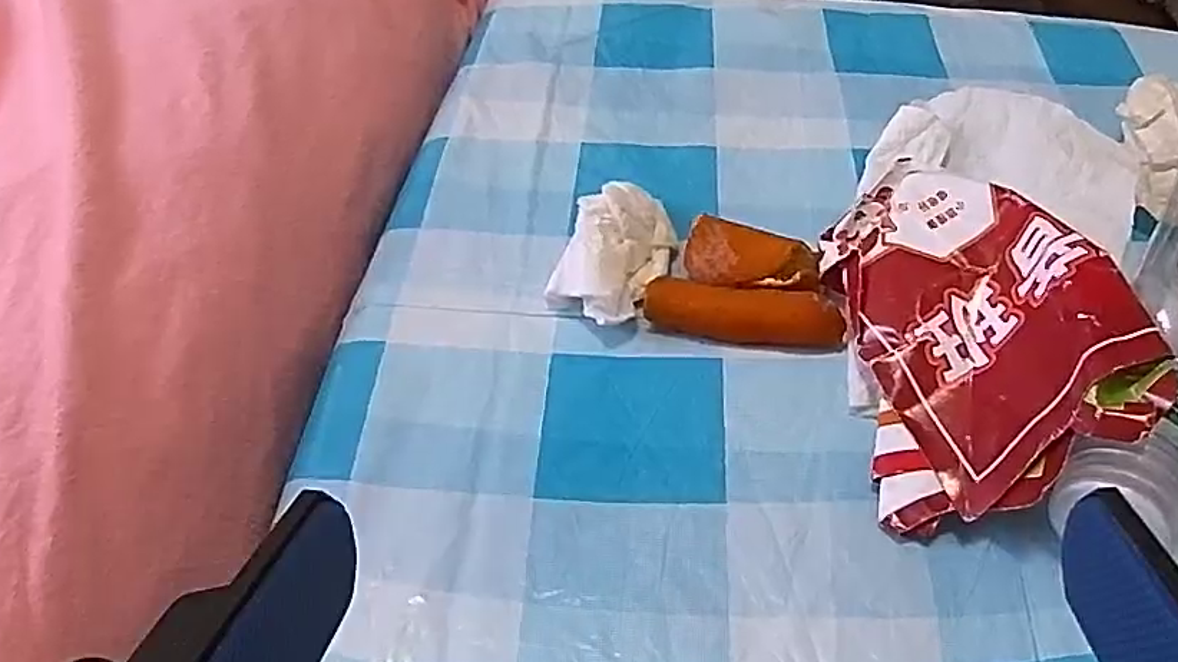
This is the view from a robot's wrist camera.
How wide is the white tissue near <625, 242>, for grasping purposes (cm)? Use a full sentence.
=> The white tissue near <625, 242> is roughly 3.5 cm across.
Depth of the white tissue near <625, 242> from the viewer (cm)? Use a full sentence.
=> The camera sees the white tissue near <625, 242> at a depth of 30.1 cm.
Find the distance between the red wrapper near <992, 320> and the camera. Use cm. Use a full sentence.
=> In this image, the depth of the red wrapper near <992, 320> is roughly 25.5 cm.
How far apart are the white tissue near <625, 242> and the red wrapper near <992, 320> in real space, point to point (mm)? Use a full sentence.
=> The Euclidean distance from the white tissue near <625, 242> to the red wrapper near <992, 320> measures 124 mm.
